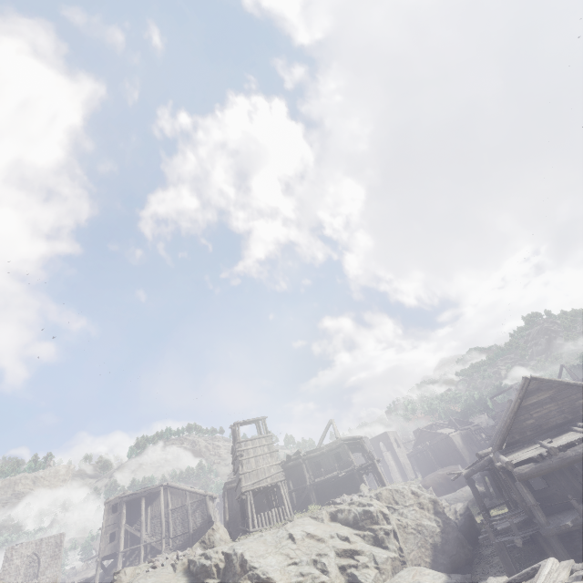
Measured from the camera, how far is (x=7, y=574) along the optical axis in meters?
36.2

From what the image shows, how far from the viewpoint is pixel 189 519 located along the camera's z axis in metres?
36.8

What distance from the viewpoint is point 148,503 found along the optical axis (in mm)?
37875

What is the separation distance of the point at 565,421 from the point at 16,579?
60.6 meters

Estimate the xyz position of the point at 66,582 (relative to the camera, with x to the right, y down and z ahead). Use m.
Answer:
(-53.75, 69.39, 69.50)

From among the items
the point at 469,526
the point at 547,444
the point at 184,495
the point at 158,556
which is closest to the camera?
the point at 547,444

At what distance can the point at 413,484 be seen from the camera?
96.6 ft

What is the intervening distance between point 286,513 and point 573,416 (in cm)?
2068

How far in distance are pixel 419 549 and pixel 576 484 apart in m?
10.2

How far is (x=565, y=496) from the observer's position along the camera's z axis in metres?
15.2

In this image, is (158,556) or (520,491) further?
(158,556)

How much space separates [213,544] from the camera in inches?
778

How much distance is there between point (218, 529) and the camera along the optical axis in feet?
67.3

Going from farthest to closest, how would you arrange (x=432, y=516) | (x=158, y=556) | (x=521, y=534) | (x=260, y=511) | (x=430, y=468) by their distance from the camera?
(x=430, y=468) > (x=260, y=511) > (x=432, y=516) > (x=158, y=556) > (x=521, y=534)

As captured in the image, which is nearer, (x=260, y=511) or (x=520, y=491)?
(x=520, y=491)

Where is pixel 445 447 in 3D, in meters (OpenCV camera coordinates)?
(30.01, 30.36, 56.66)

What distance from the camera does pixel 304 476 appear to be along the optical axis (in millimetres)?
29688

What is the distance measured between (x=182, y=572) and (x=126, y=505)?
28.1 m

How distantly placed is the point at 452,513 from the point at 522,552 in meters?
6.86

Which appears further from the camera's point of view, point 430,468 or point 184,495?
point 430,468

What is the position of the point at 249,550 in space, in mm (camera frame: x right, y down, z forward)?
(-2169, 13273, 14930)

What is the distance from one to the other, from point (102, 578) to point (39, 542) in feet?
46.0

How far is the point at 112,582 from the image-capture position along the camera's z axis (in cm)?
1647
